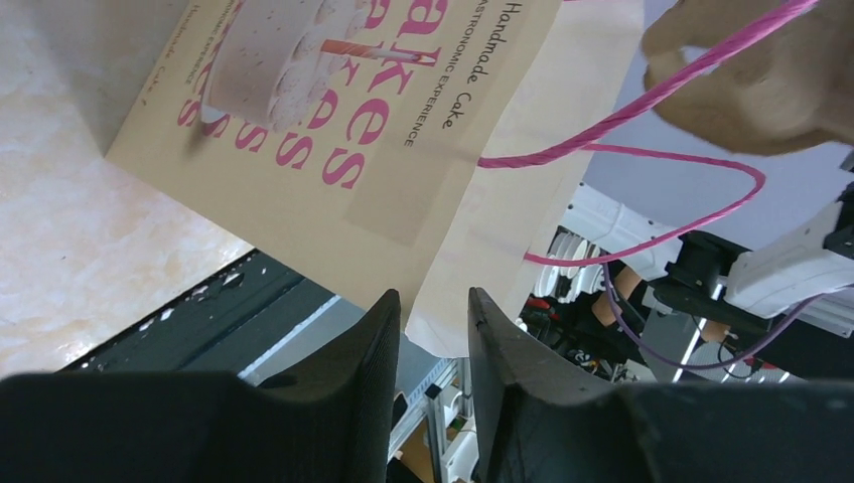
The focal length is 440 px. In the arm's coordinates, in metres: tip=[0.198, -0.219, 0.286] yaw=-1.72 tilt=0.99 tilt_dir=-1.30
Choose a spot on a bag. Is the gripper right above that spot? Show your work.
Bag: at (353, 193)
Going straight down, the gripper lands at: (333, 252)
Offset right in the picture ≈ 0.017 m
Offset up in the picture ≈ 0.019 m
Picture right, in the arm's axes = (cos(yaw), sin(yaw)) = (cos(-1.72), sin(-1.72)) = (-0.149, -0.989)
Picture up, in the arm's axes = (-sin(yaw), cos(yaw)) = (0.989, -0.149)
Move = offset right × picture right + offset up × picture up = 0.017 × (-0.149, -0.989) + 0.019 × (0.989, -0.149) = (0.016, -0.020) m
Goal = tip + move = (0.198, -0.219) + (0.016, -0.020) = (0.214, -0.239) m
Distance to move = √(0.016² + (-0.020)²) = 0.026 m
Lined up (within 0.02 m)? 0.026 ≥ 0.02, so no
